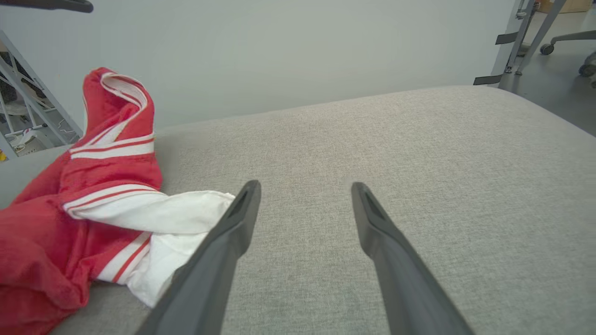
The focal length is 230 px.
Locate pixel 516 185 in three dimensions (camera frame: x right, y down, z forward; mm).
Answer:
(192, 17, 193)

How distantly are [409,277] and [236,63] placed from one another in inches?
21.69

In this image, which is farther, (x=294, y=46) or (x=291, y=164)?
(x=294, y=46)

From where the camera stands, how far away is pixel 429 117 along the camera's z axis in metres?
0.29

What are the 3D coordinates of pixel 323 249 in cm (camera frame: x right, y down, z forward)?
(2.0, 6.3, 17.1)

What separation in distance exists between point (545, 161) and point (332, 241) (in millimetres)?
226

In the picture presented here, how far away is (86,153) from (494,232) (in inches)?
13.11

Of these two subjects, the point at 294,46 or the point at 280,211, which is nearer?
the point at 280,211

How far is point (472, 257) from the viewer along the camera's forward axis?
0.15 m

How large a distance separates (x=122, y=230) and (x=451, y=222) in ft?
0.87

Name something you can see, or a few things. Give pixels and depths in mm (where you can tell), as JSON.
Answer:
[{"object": "metal post", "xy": [518, 42]}, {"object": "pale wall", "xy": [302, 46], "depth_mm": 487}, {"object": "garment", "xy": [112, 171], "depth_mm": 188}]

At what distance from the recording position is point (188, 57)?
1.675 feet

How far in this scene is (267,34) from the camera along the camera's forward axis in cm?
47.5

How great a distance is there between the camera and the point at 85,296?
15.2 cm

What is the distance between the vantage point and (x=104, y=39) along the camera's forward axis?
1.612 feet

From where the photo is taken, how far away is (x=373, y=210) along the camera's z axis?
0.09 metres

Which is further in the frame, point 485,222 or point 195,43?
point 195,43

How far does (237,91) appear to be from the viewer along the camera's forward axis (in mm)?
557
